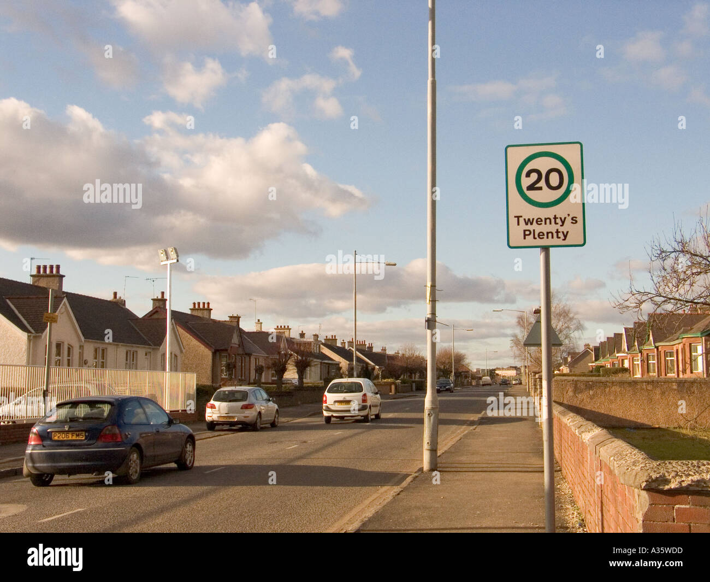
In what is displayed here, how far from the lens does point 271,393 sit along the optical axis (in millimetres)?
40000

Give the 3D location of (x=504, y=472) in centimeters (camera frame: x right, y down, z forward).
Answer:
(256, 311, 1224)

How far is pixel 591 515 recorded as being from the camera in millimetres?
6562

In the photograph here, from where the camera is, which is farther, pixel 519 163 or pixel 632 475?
pixel 519 163

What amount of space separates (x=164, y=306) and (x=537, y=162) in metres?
53.7

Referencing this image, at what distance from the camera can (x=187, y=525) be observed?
8.06 metres

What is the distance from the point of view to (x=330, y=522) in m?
8.34

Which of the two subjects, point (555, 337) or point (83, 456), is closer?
point (83, 456)

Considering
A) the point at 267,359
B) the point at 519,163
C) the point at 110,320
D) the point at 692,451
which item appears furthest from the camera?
the point at 267,359

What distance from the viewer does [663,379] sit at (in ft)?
74.0

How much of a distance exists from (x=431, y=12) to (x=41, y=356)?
28899mm

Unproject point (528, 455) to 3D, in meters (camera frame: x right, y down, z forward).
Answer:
(3.62, 3.42, 14.84)

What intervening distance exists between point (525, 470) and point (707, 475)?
8776 mm

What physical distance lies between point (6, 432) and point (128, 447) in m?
8.50

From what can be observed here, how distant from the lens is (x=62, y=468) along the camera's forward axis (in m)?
11.1

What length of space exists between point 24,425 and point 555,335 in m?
14.9

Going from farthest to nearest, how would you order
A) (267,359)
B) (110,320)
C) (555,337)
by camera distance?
(267,359) > (110,320) > (555,337)

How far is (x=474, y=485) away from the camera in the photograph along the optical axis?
10719 millimetres

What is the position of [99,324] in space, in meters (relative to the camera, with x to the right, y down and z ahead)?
(-15.43, 2.05, 43.12)

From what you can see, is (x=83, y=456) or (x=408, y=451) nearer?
(x=83, y=456)

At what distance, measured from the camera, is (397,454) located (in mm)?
16031

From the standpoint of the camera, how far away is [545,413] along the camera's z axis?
15.7 feet

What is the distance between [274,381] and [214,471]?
6018 cm
